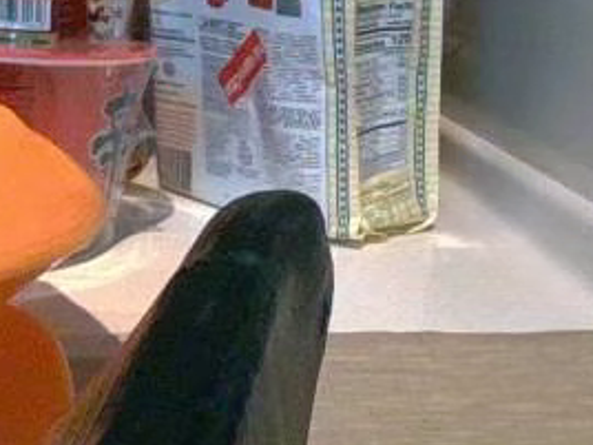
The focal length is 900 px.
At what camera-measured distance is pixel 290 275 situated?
8.2cm

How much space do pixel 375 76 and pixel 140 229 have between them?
0.411 feet

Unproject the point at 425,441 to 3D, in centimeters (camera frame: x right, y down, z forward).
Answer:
(3.5, 5.8, 24.0)

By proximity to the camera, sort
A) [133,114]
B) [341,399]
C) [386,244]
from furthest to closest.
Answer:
1. [386,244]
2. [133,114]
3. [341,399]

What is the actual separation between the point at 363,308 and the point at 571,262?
0.330ft

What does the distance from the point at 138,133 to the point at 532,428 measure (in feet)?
0.662

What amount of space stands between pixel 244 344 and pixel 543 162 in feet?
1.279

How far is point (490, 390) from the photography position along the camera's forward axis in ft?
0.891

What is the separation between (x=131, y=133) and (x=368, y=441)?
7.02 inches

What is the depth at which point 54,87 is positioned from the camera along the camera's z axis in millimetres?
327

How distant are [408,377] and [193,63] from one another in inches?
8.73

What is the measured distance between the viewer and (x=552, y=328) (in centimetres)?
32.2

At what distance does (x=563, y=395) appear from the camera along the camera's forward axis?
270 mm

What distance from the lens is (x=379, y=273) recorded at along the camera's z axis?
0.379 meters

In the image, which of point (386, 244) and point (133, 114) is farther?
point (386, 244)

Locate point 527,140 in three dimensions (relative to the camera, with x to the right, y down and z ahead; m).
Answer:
(0.121, -0.043, 0.455)

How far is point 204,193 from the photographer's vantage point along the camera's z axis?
45.7cm

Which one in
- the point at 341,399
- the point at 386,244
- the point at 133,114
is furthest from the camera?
the point at 386,244

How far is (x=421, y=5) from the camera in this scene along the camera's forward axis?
40.1 cm

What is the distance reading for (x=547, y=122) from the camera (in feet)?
1.426

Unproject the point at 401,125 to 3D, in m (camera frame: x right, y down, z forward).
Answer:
(0.050, -0.046, 0.420)
